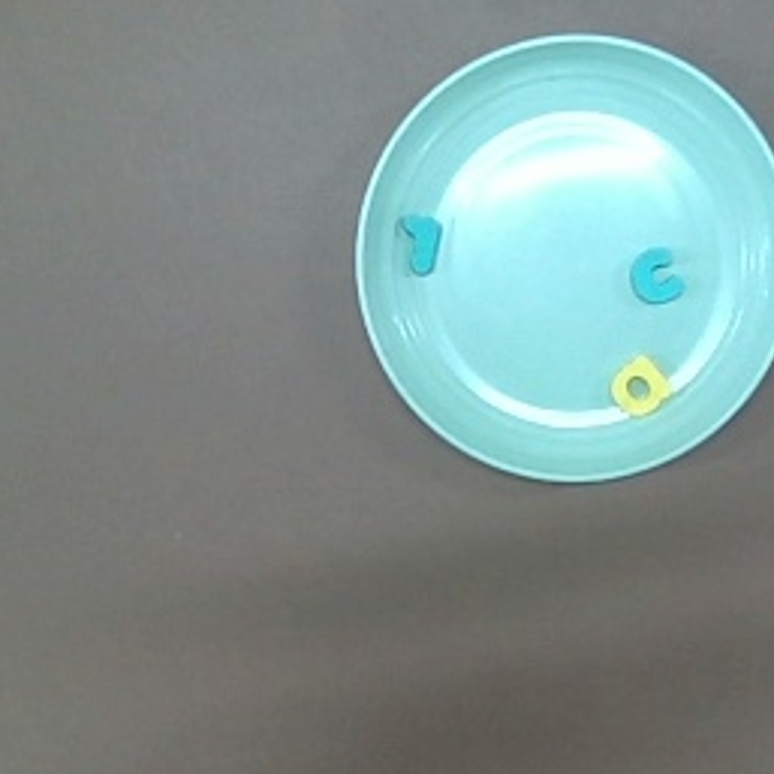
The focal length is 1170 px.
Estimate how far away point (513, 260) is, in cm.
54.1
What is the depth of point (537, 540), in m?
0.569
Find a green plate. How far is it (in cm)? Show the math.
Pixel: (522, 365)
Endpoints: (575, 34), (575, 483)
Apparent size = 483 − 34 = 449 px
Physical size ≈ 19.9 cm
Distance from the camera = focal length × physical size / apparent size = 1170 × 19.9 / 449 = 51.9 cm
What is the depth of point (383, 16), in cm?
52.8
